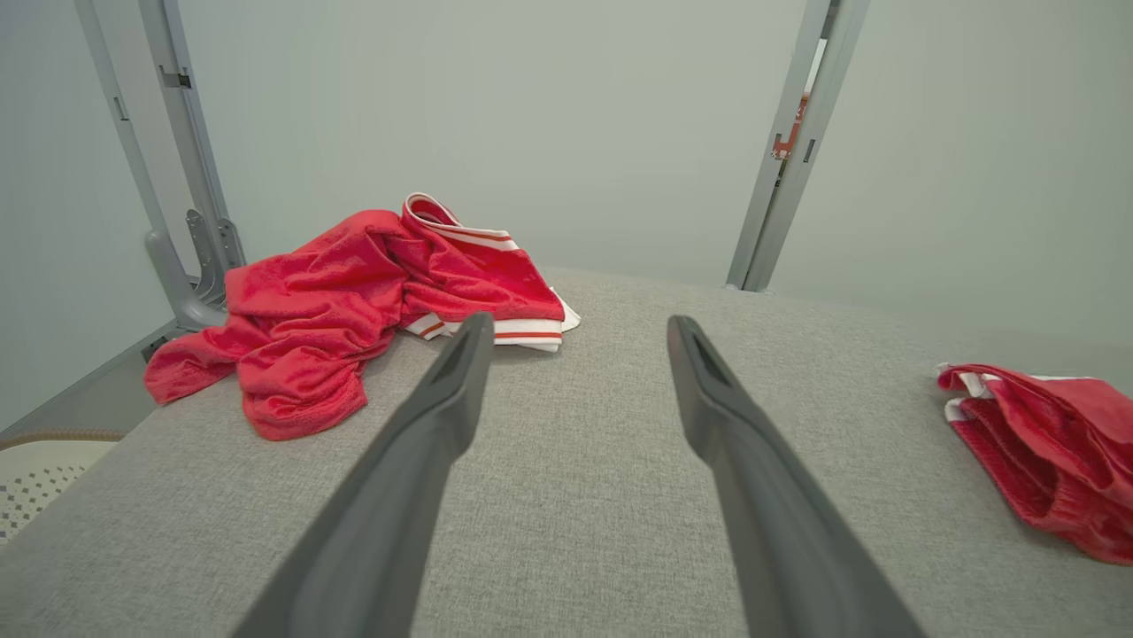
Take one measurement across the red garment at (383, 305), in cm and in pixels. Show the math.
Real size ≈ 28.0 cm
Endpoints: (148, 389), (526, 255)
Apparent size = √((526 - 148)² + (389 - 255)²) = 401 px
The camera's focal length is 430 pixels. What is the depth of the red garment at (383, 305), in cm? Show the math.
Depth = focal length · real size / apparent size = 430 · 28.0 / 401 = 30.0 cm
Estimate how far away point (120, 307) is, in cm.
68.6
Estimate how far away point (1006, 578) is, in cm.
20.7
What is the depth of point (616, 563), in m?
0.204
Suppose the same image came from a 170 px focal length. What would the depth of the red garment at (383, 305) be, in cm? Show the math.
Depth = focal length · real size / apparent size = 170 · 28.0 / 401 = 11.9 cm
